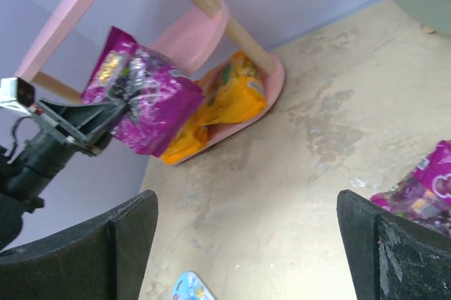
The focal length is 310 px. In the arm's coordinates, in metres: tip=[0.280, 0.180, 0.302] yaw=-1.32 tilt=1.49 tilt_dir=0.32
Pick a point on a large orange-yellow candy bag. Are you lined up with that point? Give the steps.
Large orange-yellow candy bag: pixel (231, 83)
Spot straight below the gripper: (417, 286)
Gap right in the picture ≈ -0.189 m
Gap up in the picture ≈ 0.359 m
Picture right, in the arm's axes = (cos(yaw), sin(yaw)) = (cos(-1.32), sin(-1.32)) = (0.248, -0.969)
Picture up, in the arm's axes = (-sin(yaw), cos(yaw)) = (0.969, 0.248)
Move = gap right × picture right + gap up × picture up = -0.189 × (0.248, -0.969) + 0.359 × (0.969, 0.248) = (0.301, 0.272) m
Goal = tip + move = (0.280, 0.180) + (0.301, 0.272) = (0.581, 0.452) m
Length of the move = √(0.301² + 0.272²) = 0.406 m
Lined up (within 0.02 m)? 0.406 ≥ 0.02, so no
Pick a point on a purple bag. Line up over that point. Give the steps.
Purple bag: pixel (136, 76)
Spot straight below the gripper: (417, 286)
Gap right in the picture ≈ -0.232 m
Gap up in the picture ≈ 0.278 m
Picture right, in the arm's axes = (cos(yaw), sin(yaw)) = (cos(-1.32), sin(-1.32)) = (0.248, -0.969)
Picture up, in the arm's axes = (-sin(yaw), cos(yaw)) = (0.969, 0.248)
Move = gap right × picture right + gap up × picture up = -0.232 × (0.248, -0.969) + 0.278 × (0.969, 0.248) = (0.212, 0.294) m
Goal = tip + move = (0.280, 0.180) + (0.212, 0.294) = (0.492, 0.474) m
Length of the move = √(0.212² + 0.294²) = 0.362 m
Lined up to begin with (within 0.02 m)? 0.362 ≥ 0.02, so no
